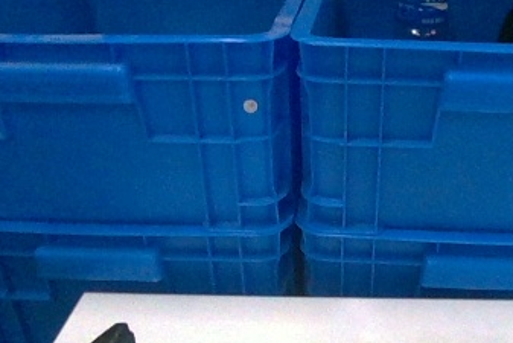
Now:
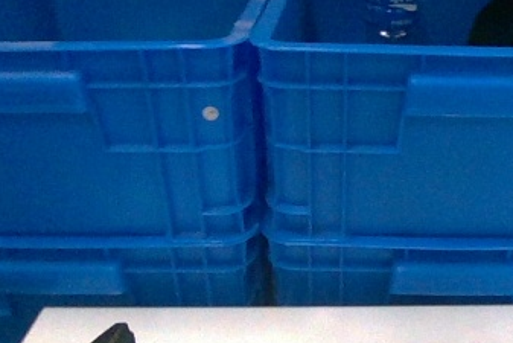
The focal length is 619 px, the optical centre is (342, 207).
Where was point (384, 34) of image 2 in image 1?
[415, 32]
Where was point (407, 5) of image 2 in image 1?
[438, 4]
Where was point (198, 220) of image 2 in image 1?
[235, 210]
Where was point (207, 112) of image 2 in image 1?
[247, 104]
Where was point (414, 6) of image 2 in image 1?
[446, 5]
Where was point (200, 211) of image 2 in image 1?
[237, 201]
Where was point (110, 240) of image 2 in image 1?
[149, 228]
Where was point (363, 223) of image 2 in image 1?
[395, 216]
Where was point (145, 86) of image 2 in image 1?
[188, 78]
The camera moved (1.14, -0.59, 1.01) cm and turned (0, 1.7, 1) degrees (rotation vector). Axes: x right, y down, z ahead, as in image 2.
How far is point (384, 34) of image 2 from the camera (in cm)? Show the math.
Same point in image 1: (415, 32)
Lens distortion: small
Without the rotation = (415, 32) rotated by (0, -1.7, -1) degrees = (393, 31)
Disparity in x = 393 − 384 = 9 px, too small to triangulate
Depth by eye ≈ 73.3 cm
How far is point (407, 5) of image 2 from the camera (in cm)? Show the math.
Same point in image 1: (438, 4)
Lens distortion: small
Without the rotation = (438, 4) rotated by (0, -1.7, -1) degrees = (416, 3)
Disparity in x = 416 − 407 = 9 px, too small to triangulate
Depth by eye ≈ 70.8 cm
